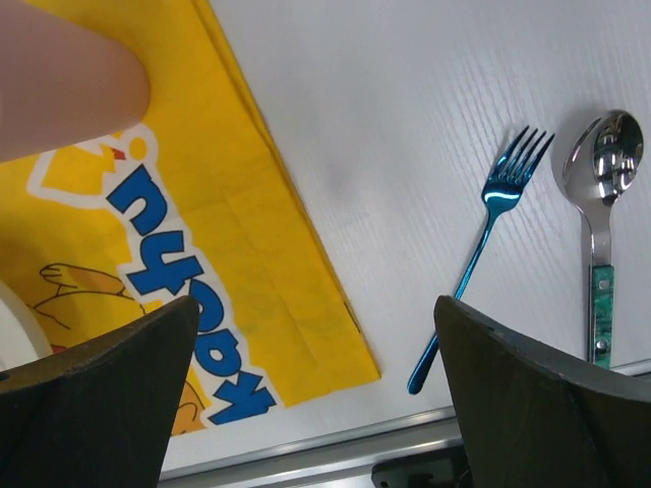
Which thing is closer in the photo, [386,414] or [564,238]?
[564,238]

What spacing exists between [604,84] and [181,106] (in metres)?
0.27

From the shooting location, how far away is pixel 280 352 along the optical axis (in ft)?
1.08

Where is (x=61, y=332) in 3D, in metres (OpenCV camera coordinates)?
(-0.239, 0.077, 0.357)

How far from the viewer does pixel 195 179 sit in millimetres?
290

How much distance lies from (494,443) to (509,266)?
0.20 m

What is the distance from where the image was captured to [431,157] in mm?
259

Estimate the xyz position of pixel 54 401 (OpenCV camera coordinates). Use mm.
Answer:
(-47, 27, 69)

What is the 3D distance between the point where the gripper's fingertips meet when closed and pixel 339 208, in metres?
0.14

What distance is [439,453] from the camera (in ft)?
1.08

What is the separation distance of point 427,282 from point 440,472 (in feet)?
0.56

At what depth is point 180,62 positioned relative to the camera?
266 mm

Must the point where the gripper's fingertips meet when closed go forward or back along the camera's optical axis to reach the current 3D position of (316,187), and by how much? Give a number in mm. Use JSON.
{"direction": "forward", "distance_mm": 130}

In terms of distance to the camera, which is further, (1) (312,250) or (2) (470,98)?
(1) (312,250)

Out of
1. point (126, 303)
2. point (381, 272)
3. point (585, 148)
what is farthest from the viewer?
point (126, 303)

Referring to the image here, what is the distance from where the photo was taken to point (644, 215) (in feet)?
0.81

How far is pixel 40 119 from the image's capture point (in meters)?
0.19

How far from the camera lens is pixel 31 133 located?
186 millimetres

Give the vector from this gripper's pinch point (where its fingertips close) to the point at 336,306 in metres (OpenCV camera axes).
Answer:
(0.012, 0.025, 0.155)

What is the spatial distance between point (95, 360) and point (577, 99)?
0.27 metres

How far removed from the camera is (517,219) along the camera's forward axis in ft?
0.86

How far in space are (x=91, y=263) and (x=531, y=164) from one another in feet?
1.12

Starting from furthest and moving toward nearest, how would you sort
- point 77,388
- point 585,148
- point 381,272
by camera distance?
point 381,272 > point 585,148 > point 77,388

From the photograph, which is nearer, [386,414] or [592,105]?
[592,105]

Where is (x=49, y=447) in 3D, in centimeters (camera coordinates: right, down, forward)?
(-4.8, 3.5, 6.8)

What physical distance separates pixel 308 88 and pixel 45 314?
307 mm

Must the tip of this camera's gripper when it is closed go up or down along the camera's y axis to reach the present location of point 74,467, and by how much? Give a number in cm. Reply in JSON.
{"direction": "down", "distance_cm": 2.2}
